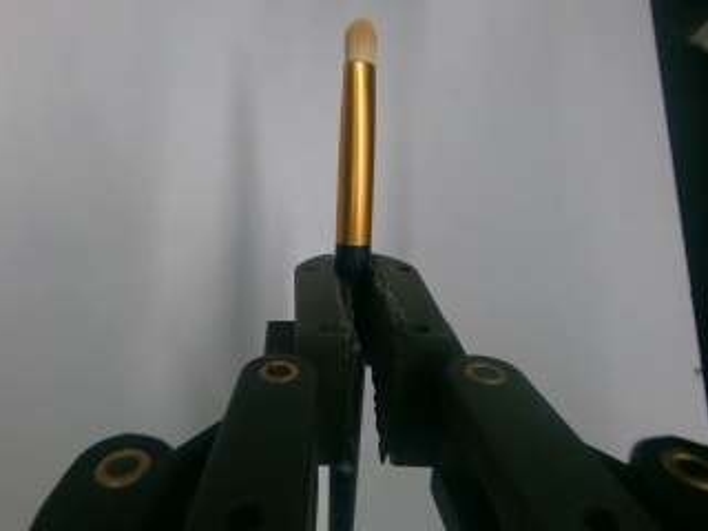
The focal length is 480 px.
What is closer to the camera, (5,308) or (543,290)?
(5,308)

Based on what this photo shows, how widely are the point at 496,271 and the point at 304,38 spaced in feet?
0.350

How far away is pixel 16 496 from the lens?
0.427ft

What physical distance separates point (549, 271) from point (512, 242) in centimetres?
1.7

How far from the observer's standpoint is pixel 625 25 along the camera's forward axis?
19.7cm

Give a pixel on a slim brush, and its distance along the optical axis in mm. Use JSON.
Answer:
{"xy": [355, 155], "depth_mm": 87}

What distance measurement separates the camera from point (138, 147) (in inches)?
6.02

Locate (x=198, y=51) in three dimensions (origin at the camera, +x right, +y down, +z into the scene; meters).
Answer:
(-0.054, -0.074, 0.162)

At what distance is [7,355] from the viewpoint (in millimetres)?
135

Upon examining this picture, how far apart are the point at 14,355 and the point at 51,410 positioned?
0.81 inches

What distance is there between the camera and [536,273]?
0.173 meters

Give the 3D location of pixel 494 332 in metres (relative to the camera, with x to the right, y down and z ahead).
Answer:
(0.047, 0.023, 0.167)

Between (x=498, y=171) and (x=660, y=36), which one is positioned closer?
(x=498, y=171)

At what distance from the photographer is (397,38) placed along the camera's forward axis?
0.583 feet

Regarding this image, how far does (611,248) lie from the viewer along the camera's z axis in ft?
0.592

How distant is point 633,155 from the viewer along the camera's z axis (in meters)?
0.188
